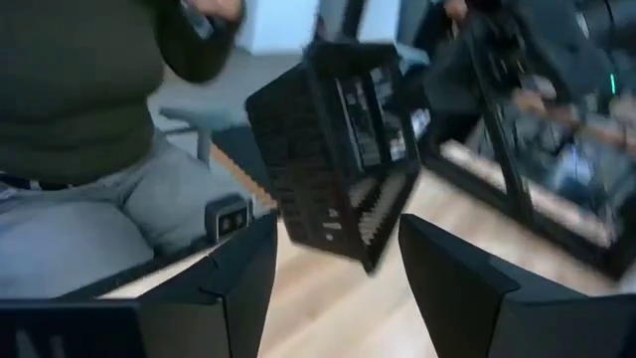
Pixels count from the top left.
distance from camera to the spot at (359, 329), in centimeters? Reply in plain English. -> The estimated depth of the spot at (359, 329) from the camera is 34.3 centimeters.
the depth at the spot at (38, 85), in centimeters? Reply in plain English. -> The depth of the spot at (38, 85) is 44.1 centimeters.
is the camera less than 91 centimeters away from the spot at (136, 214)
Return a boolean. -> True
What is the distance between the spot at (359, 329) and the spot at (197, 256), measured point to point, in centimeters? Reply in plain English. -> From the spot at (359, 329) to the spot at (197, 256) it is 20.1 centimeters.
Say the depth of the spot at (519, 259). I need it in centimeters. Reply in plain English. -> The camera is separated from the spot at (519, 259) by 49.1 centimeters.
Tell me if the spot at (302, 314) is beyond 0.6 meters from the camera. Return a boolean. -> False
